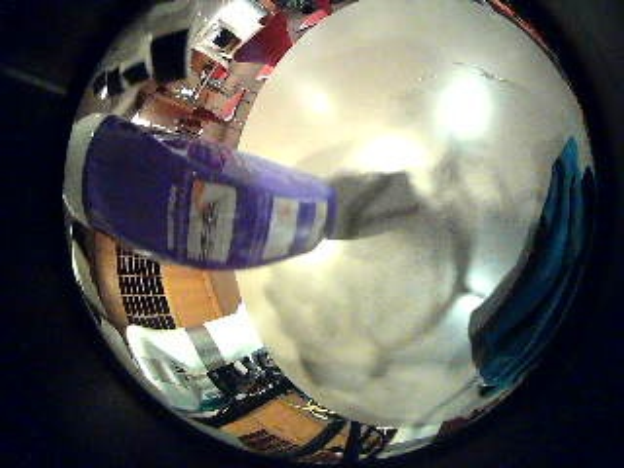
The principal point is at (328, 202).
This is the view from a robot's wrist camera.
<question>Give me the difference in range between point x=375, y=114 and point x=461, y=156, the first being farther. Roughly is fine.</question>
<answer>4 centimeters</answer>
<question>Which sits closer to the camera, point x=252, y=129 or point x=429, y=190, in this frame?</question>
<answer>Point x=429, y=190</answer>
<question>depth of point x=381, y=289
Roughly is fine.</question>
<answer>9 centimeters</answer>
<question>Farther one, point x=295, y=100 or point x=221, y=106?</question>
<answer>Point x=221, y=106</answer>
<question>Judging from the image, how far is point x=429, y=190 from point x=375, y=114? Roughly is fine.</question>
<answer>8 centimeters</answer>
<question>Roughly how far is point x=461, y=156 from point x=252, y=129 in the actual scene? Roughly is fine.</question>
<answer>27 centimeters</answer>
